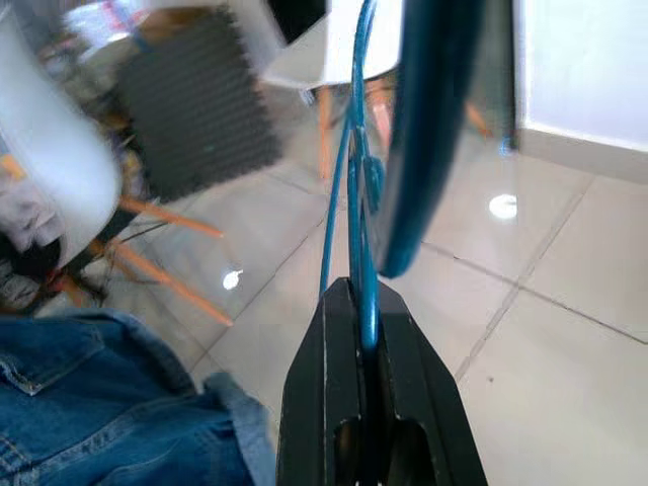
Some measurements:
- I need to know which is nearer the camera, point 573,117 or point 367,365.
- Point 367,365
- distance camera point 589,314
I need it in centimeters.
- 83.2 centimetres
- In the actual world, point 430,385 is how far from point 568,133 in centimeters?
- 110.0 centimetres
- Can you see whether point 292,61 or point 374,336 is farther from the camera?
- Point 292,61
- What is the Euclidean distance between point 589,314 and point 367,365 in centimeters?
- 93.9 centimetres
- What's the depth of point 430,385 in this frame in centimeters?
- 7.0 centimetres
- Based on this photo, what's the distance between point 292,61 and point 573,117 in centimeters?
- 66.3 centimetres
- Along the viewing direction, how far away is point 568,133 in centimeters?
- 96.9 centimetres
